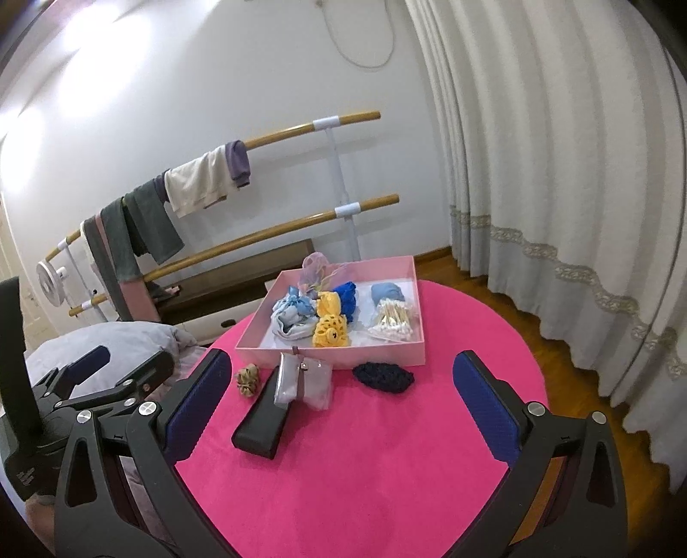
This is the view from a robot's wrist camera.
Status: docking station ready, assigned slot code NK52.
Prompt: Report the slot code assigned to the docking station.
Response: The assigned slot code is NK52.

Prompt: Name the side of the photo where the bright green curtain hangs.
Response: The right side, but the curtain is whitish, not green.

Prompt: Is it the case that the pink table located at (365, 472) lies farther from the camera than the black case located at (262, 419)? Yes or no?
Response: no

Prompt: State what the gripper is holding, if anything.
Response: The gripper is open and not holding anything.

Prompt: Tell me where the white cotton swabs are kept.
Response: The cotton swabs are in the pink box.

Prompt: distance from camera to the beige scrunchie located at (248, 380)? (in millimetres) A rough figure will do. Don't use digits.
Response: three hundred fifty-five millimetres

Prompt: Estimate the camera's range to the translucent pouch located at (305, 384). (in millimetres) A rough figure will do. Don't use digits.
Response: three hundred sixteen millimetres

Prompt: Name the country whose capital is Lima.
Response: Peru

